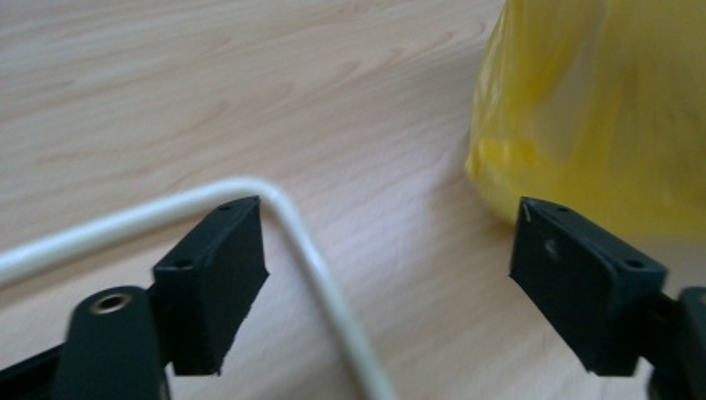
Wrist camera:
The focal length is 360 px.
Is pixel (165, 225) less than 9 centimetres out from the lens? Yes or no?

no

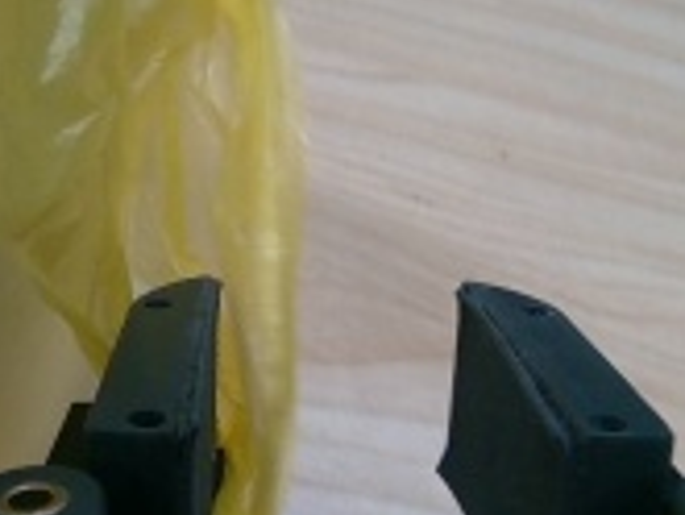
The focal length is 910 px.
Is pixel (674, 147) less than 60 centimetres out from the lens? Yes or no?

yes

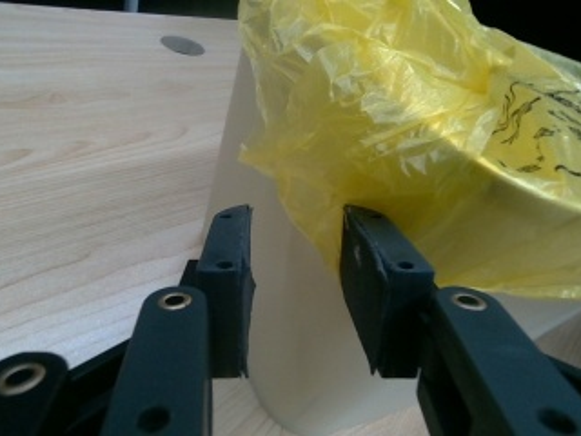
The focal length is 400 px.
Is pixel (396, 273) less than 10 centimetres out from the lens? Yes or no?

yes

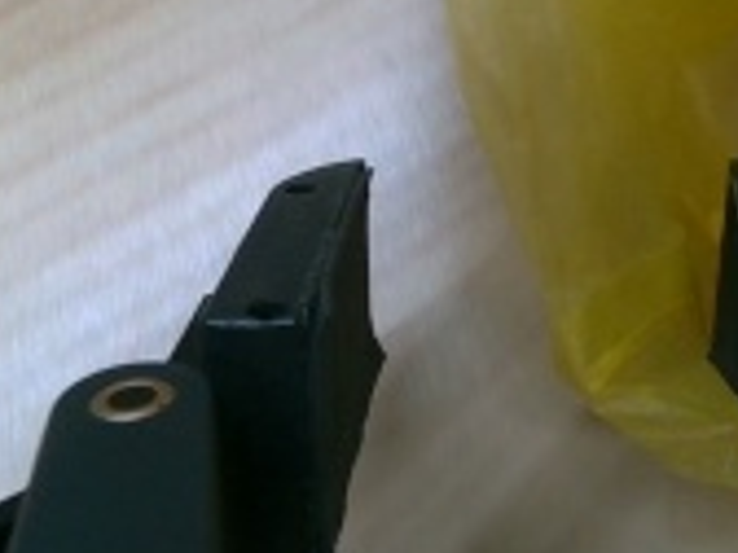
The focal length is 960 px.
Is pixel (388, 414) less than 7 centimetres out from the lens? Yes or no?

no

